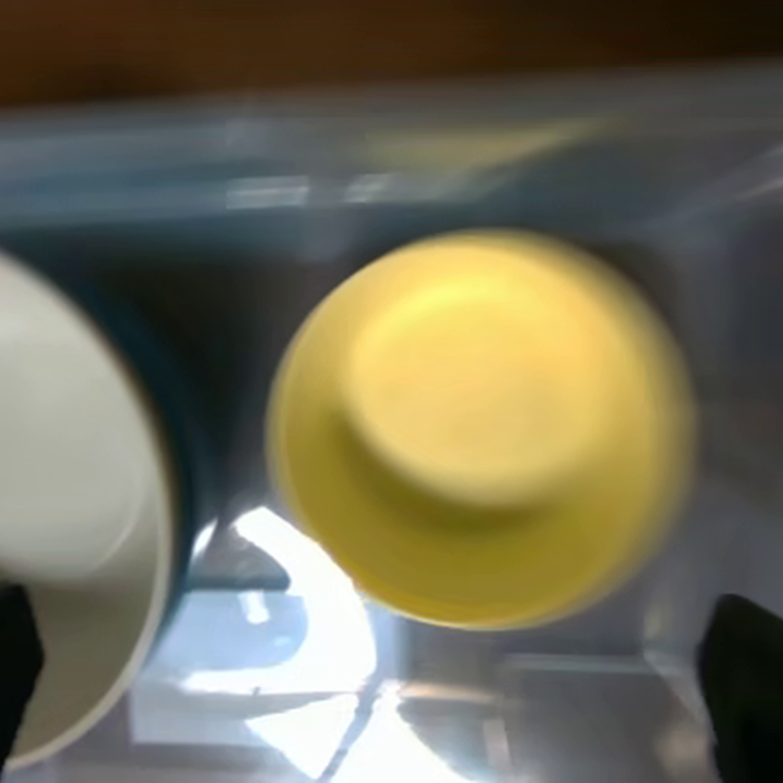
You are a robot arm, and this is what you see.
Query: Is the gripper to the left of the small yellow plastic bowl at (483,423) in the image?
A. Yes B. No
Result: A. Yes
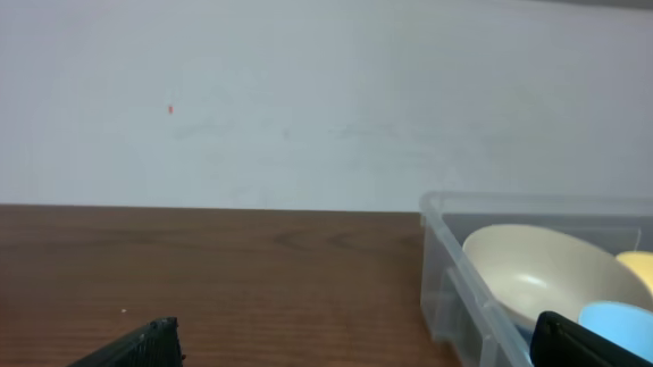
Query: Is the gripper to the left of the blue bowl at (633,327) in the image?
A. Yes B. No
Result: A. Yes
